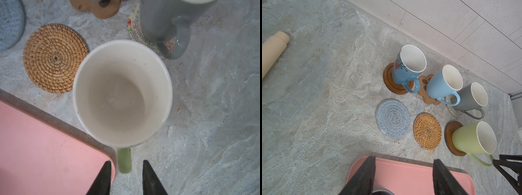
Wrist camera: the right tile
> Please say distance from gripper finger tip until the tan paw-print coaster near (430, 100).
I'd put it at 0.366 m.
